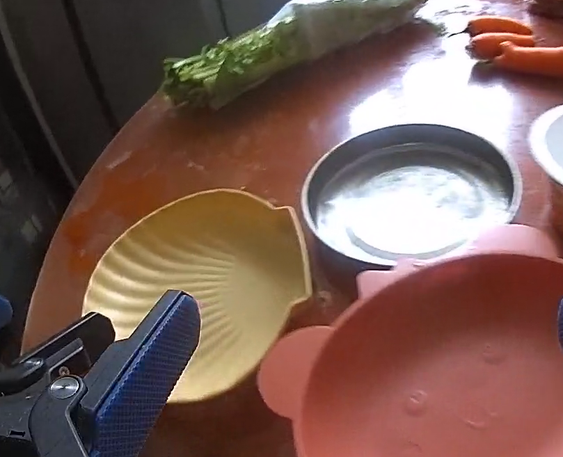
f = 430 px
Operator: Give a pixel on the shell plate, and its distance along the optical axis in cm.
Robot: (201, 285), 26.4cm
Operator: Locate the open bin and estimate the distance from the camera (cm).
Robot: Not in this picture.
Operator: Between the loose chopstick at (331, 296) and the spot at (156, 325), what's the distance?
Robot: Not in this picture.
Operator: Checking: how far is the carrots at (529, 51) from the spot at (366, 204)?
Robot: 25.1cm.
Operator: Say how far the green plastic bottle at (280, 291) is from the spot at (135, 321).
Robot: Not in frame.
